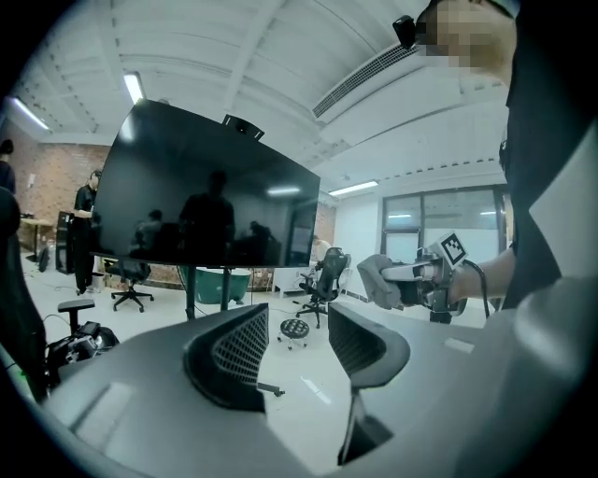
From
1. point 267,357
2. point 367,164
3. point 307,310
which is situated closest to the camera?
point 267,357

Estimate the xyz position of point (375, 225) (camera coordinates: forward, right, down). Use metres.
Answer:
(3.304, 1.911, -0.279)

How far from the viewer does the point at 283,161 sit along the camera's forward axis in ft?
2.711

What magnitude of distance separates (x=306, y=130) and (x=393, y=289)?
2.437 m

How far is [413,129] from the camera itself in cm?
140.3

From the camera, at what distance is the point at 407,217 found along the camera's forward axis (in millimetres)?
2884

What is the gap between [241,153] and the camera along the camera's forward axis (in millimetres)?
643

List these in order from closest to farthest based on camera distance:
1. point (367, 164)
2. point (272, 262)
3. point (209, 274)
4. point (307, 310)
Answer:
1. point (272, 262)
2. point (209, 274)
3. point (307, 310)
4. point (367, 164)

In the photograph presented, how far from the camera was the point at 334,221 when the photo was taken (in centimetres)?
426.4

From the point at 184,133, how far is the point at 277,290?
327.8 centimetres

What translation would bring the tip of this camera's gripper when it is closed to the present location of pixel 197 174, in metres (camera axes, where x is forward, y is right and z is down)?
(0.406, -0.457, -0.330)

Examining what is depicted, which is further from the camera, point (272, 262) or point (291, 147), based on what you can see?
point (291, 147)

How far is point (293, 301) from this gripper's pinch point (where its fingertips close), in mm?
2950

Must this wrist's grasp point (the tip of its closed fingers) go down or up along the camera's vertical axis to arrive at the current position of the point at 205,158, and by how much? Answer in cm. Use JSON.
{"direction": "up", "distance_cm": 41.2}

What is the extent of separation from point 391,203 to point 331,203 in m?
1.700

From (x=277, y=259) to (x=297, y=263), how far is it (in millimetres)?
185

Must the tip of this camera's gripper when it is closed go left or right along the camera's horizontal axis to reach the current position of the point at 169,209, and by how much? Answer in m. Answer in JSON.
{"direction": "left", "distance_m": 0.542}

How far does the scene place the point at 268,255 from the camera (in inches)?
32.10

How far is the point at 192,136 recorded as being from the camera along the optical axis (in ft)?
1.535

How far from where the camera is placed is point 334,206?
426.2 centimetres

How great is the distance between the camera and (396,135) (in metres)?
1.636

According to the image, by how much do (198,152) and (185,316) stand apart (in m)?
2.064

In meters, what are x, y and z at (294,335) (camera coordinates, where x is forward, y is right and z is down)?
(1.323, -0.047, 1.058)

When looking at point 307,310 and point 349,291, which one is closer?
point 307,310

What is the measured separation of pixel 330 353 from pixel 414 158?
3.405 metres

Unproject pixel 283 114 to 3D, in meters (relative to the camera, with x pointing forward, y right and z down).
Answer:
(1.628, -0.222, -1.737)

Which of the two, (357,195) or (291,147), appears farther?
(357,195)
